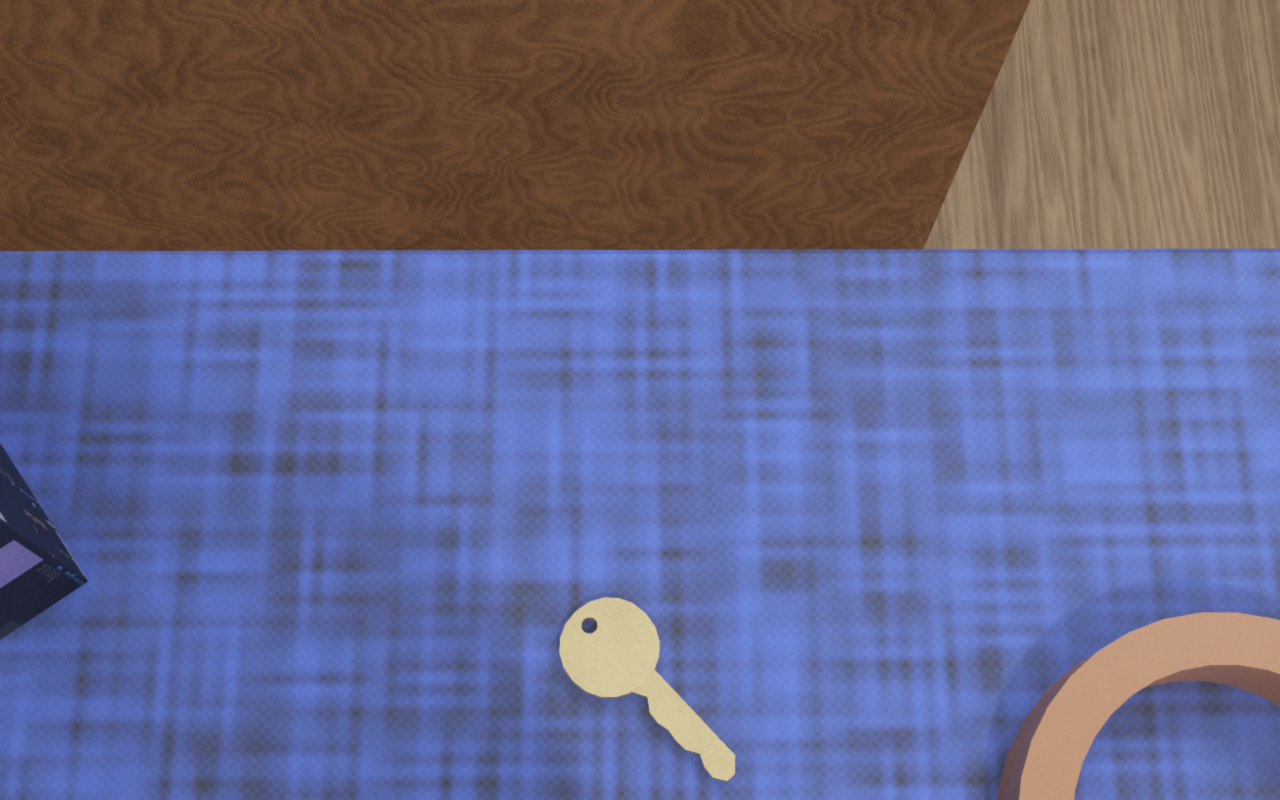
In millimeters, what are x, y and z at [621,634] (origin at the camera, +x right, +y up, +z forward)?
(-4, -57, 403)

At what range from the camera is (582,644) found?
403 mm

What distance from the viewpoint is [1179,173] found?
141.3 cm

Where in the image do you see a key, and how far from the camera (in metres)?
(631, 670), 0.401 metres

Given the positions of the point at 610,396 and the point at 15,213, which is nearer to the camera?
the point at 610,396

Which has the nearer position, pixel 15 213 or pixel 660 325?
pixel 660 325

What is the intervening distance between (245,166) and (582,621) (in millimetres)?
857

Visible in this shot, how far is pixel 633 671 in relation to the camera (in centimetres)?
40.1

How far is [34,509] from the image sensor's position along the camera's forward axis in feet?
1.32

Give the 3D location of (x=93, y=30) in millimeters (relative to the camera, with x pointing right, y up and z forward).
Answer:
(-331, 224, 1012)

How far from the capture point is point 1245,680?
15.61 inches

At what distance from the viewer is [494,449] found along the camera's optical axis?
1.383ft

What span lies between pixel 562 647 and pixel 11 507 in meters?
0.13

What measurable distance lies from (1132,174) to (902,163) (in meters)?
0.32

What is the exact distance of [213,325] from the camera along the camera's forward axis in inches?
16.98

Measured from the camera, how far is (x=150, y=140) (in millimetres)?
1150

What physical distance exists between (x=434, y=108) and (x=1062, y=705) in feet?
2.66

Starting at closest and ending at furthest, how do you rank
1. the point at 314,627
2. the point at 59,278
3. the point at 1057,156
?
the point at 314,627, the point at 59,278, the point at 1057,156
